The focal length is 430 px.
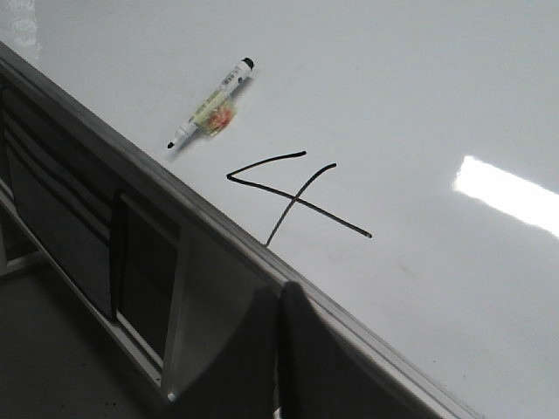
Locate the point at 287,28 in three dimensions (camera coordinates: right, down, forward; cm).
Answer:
(0.5, -20.1, 50.2)

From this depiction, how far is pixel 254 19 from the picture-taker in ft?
1.715

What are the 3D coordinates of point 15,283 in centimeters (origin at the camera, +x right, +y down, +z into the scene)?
(-83.3, 25.8, 134.2)

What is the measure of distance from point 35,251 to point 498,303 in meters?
1.351

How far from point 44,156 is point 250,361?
2.590 ft

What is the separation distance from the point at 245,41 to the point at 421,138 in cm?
24.6

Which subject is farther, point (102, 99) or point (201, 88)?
point (102, 99)

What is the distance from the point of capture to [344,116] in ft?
1.425

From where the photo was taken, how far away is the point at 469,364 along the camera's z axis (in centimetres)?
32.6

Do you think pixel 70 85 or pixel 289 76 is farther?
pixel 70 85

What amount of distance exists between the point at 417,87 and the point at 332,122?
88mm

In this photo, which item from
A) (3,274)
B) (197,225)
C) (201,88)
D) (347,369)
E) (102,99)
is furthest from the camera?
(3,274)

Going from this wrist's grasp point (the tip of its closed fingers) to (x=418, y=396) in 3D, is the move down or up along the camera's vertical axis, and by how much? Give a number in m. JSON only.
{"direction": "down", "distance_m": 0.115}

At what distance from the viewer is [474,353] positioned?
12.89 inches

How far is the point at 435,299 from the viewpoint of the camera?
34.9 centimetres

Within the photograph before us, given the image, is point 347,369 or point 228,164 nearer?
point 347,369

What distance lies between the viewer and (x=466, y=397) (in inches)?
12.55

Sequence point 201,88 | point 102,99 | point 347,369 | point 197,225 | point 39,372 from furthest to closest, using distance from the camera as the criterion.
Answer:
point 39,372 → point 102,99 → point 201,88 → point 197,225 → point 347,369

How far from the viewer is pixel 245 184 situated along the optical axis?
0.440m

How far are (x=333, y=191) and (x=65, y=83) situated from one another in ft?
1.368

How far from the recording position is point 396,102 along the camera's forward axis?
42.3 centimetres

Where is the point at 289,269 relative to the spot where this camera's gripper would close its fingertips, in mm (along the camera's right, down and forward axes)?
(5, 31, 275)

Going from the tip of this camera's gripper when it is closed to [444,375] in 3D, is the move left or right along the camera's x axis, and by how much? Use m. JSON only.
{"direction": "right", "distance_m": 0.122}

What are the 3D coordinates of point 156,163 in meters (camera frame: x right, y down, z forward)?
(-0.143, -0.042, 0.485)

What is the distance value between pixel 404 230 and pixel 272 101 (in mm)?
203

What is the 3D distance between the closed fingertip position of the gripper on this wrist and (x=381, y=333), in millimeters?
259

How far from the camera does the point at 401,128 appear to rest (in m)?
0.411
